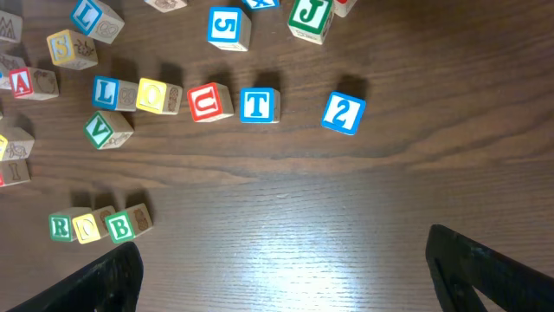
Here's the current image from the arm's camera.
the wooden block at (72, 48) vs the cube at (229, 26), which is further away Answer: wooden block
Would a ruler show the red-edged block at (210, 103) as wider than 2 in? (Y/N) Answer: N
